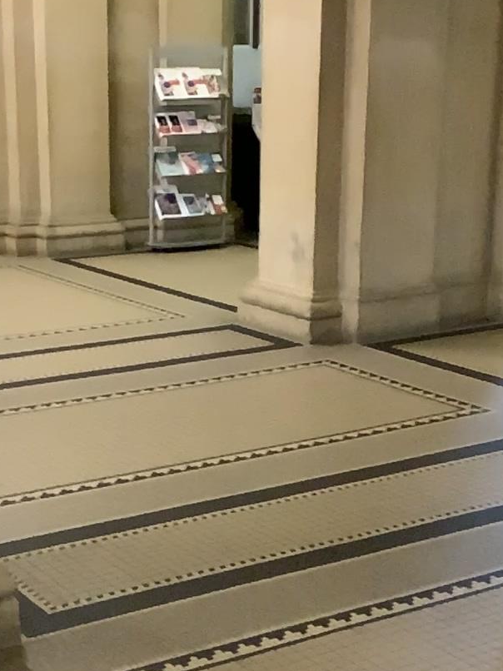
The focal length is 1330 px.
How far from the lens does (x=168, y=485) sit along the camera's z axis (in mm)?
4885

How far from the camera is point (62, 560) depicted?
4212 mm

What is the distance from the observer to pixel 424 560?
14.0ft

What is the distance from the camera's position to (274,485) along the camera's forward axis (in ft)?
16.1

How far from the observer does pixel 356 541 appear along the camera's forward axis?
442 centimetres

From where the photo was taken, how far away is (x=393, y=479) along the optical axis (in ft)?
16.4
